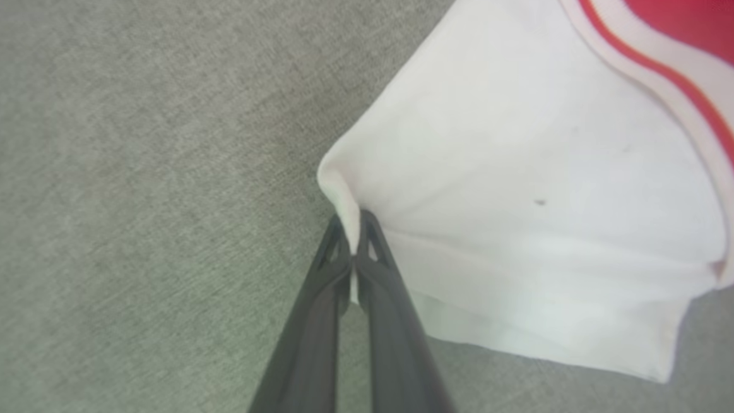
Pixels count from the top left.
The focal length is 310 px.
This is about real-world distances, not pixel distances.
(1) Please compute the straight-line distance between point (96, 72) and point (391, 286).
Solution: 116 mm or so.
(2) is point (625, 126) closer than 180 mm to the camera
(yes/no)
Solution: yes
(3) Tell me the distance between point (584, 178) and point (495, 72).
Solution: That's roughly 46 mm.
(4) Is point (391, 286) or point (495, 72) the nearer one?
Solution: That's point (391, 286).
